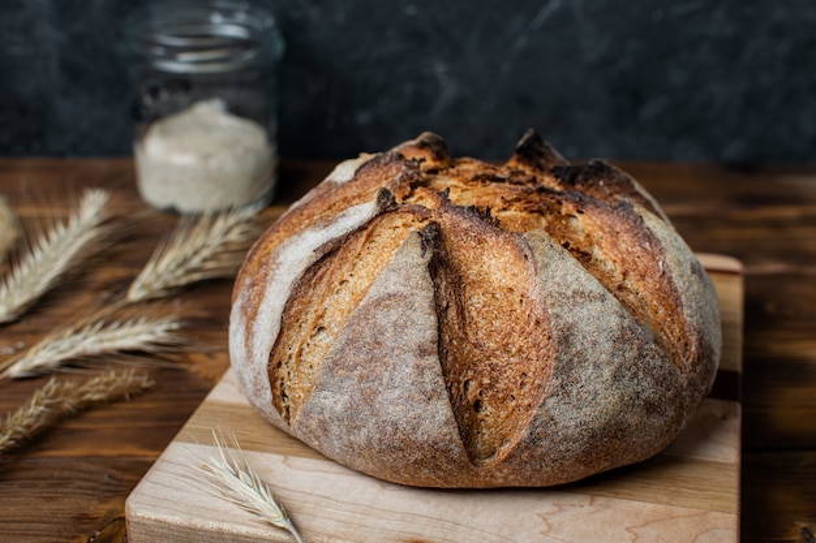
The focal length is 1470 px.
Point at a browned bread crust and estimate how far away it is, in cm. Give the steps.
Pixel: (476, 319)
Edge pixels: (233, 311), (718, 327)
Size in pixels = sqrt((718 - 233)^2 + (327 - 311)^2) = 485 px
True size ≈ 20.7 cm
Depth = focal length * true size / size in pixels = 1470 * 20.7 / 485 = 62.7 cm
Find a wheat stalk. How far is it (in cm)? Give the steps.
Pixel: (196, 253)
Edge pixels: (127, 296), (260, 208)
Size in pixels = sqrt((260 - 127)^2 + (296 - 208)^2) = 159 px
True size ≈ 9.0 cm
Depth = focal length * true size / size in pixels = 1470 * 9.0 / 159 = 83.2 cm
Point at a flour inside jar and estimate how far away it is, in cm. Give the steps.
Pixel: (205, 160)
Edge pixels: (136, 163), (275, 158)
Size in pixels = sqrt((275 - 136)^2 + (163 - 158)^2) = 139 px
True size ≈ 8.7 cm
Depth = focal length * true size / size in pixels = 1470 * 8.7 / 139 = 92.0 cm
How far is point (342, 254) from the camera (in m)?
0.650
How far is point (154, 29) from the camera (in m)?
0.930
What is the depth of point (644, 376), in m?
0.621
